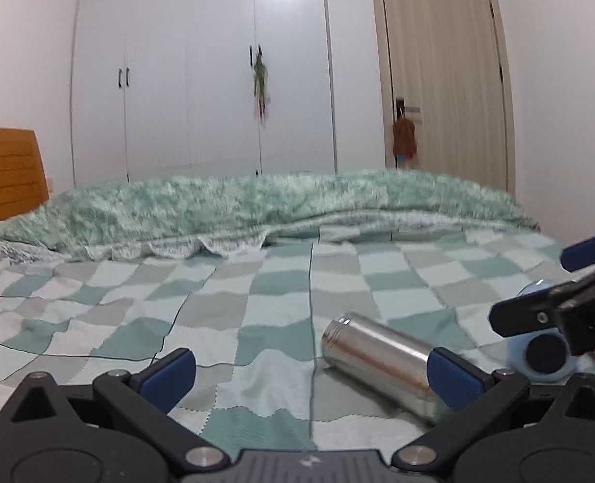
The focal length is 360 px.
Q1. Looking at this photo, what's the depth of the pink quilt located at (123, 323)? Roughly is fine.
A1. I can't spot any pink quilt.

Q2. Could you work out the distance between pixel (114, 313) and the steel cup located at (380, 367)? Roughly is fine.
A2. Around 44 cm.

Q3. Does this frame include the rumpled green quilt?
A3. yep

